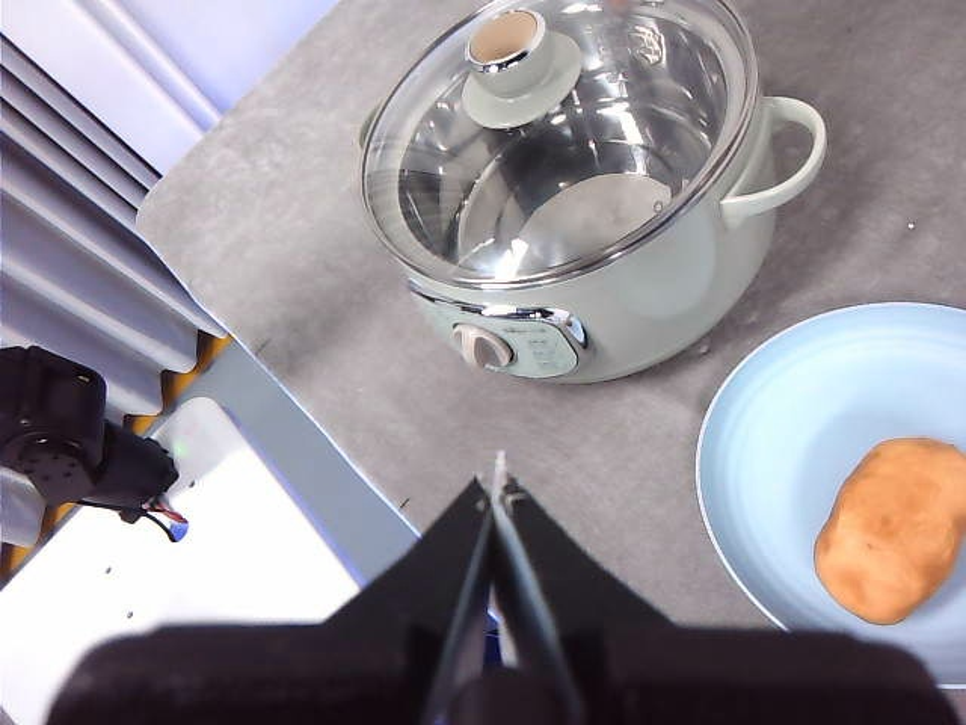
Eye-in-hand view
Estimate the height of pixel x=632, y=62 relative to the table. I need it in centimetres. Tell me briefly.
Its height is 9.1 centimetres.
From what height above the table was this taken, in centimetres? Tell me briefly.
It's 41.0 centimetres up.
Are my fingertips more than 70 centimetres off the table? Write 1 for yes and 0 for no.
0
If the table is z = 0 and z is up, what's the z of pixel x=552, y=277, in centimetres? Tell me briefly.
Its height is 12.5 centimetres.
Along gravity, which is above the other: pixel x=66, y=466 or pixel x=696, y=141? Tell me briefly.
It's pixel x=66, y=466.
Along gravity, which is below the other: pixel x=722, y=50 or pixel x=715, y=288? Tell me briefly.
It's pixel x=715, y=288.
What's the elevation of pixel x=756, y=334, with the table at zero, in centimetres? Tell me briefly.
Its height is 0.0 centimetres.
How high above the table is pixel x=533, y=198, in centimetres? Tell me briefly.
It's 1.8 centimetres up.
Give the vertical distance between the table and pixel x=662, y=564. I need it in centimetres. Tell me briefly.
Its height is 0.0 centimetres.
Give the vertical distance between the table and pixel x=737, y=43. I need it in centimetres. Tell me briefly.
Its height is 13.7 centimetres.
